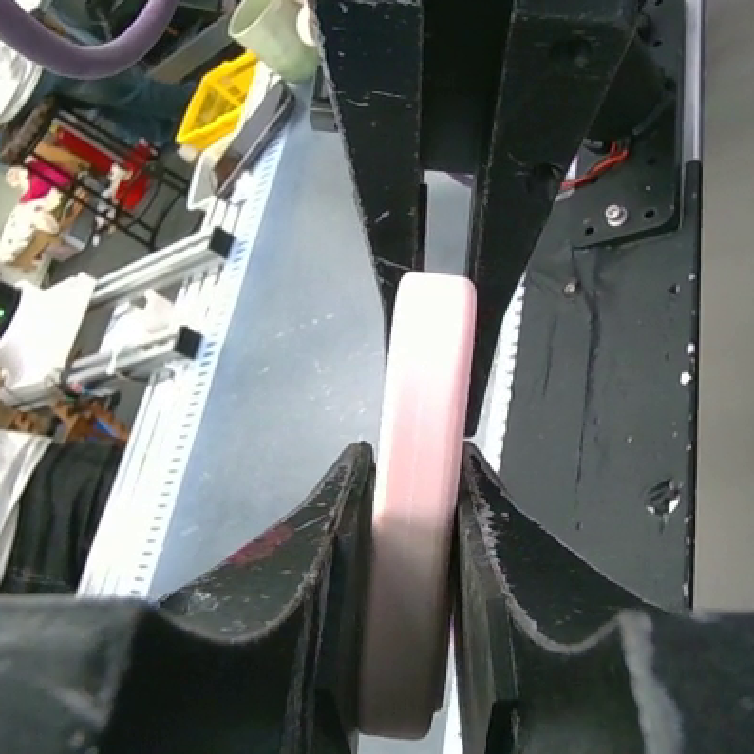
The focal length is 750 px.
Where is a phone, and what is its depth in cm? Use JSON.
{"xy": [272, 113], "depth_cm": 84.6}
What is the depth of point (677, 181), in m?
0.44
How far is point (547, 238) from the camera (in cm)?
49.2
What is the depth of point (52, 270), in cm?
376.5
